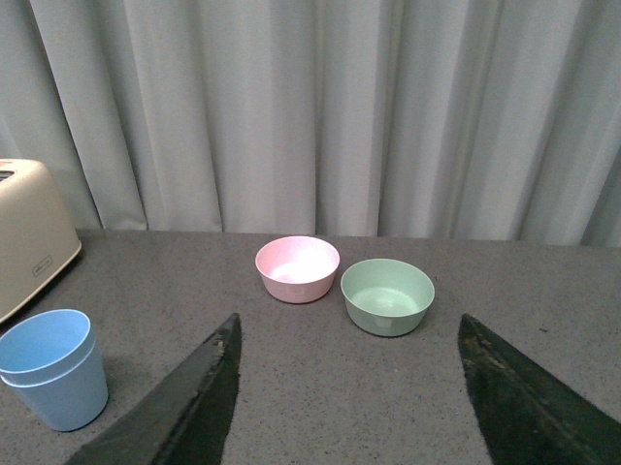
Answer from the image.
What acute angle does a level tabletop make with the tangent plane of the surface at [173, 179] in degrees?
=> 80 degrees
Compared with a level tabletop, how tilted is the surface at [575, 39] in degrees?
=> 89 degrees
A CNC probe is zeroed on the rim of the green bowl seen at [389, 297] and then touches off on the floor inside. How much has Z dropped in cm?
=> 4.5 cm
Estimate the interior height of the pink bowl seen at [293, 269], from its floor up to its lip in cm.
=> 4.6 cm
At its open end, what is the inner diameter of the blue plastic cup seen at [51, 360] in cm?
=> 7.0 cm
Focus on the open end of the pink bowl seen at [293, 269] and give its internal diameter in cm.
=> 11.6 cm
